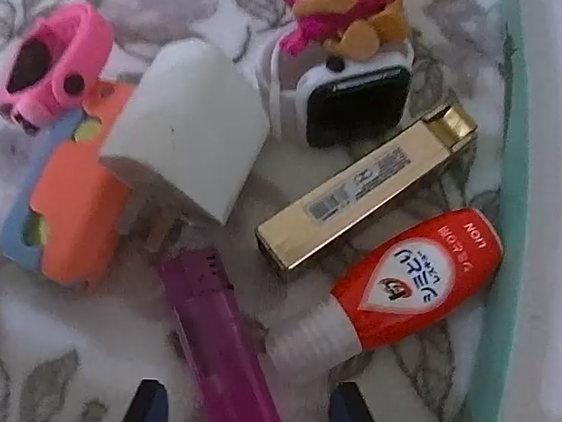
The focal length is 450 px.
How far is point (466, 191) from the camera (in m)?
0.143
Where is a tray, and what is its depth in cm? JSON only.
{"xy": [515, 166], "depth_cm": 12.5}
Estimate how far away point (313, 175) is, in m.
0.149
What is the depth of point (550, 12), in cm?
15.6
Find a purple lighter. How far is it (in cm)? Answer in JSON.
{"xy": [229, 373], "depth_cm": 12.7}
